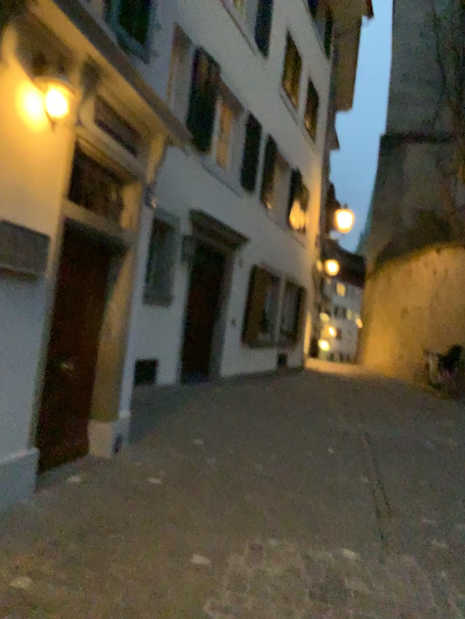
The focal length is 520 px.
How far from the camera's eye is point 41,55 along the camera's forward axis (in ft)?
10.3

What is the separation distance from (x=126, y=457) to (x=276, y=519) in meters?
1.57

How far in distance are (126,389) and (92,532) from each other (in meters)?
1.77

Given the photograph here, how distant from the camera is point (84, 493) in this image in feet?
11.9

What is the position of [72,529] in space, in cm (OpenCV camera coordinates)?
(-93, 133, 307)

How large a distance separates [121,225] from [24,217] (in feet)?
4.90

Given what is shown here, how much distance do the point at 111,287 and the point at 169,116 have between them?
161cm

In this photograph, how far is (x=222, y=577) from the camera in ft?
9.07

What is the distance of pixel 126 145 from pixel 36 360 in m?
1.93

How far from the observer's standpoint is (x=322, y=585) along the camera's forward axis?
283 centimetres

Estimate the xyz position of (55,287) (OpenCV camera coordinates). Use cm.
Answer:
(-124, -11, 368)

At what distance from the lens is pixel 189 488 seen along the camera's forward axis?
4.02 meters

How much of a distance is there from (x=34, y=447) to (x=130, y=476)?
900 millimetres

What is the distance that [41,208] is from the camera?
3.27 m

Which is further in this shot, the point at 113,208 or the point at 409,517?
the point at 113,208

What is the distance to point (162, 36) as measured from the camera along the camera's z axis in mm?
4535

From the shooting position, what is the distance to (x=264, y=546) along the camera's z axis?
126 inches

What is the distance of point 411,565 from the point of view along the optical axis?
320 cm

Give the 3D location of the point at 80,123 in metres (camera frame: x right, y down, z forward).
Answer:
(-1.02, -1.20, 3.50)

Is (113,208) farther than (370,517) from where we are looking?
Yes
